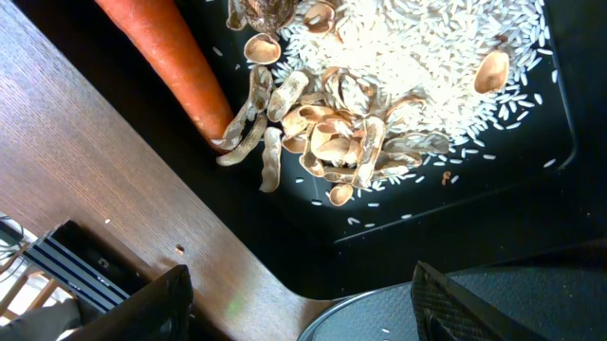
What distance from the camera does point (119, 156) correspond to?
0.712 feet

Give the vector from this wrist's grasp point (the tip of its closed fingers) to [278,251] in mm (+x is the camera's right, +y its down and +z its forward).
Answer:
(-16, 19, 106)

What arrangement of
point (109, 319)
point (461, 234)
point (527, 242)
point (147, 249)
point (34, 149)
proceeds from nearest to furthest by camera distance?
point (109, 319) → point (527, 242) → point (461, 234) → point (34, 149) → point (147, 249)

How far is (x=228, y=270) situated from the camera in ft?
0.887

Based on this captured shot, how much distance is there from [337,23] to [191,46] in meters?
0.070

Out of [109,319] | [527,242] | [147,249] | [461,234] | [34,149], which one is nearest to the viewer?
[109,319]

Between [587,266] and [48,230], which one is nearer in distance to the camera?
[587,266]

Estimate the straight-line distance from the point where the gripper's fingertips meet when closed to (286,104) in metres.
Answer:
0.095

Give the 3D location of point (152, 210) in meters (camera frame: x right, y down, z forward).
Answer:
(-0.120, 0.032, 0.243)

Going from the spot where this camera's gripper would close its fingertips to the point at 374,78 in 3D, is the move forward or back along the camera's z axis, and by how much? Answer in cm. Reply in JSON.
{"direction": "forward", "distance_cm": 4.5}

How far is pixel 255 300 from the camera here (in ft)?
0.953

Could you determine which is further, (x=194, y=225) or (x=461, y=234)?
(x=194, y=225)

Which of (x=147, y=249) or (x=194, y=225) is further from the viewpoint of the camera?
(x=147, y=249)

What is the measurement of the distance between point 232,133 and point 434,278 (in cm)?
12.1

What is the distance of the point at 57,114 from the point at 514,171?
0.944 ft

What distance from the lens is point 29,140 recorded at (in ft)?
0.735

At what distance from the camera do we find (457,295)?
71mm

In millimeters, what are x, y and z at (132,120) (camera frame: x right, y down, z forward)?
(-82, -24, 146)

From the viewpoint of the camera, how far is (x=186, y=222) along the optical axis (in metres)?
0.244

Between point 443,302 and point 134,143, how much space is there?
0.206 m

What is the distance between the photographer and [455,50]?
0.430ft

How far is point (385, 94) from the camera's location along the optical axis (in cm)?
14.5

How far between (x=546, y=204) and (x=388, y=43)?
0.119 m

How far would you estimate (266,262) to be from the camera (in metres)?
0.188

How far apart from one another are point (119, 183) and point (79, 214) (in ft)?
0.222

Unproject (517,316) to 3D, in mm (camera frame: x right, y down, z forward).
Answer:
(165, 113, 236)

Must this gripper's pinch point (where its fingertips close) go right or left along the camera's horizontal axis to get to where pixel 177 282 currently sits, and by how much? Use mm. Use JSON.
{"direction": "left", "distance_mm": 35}
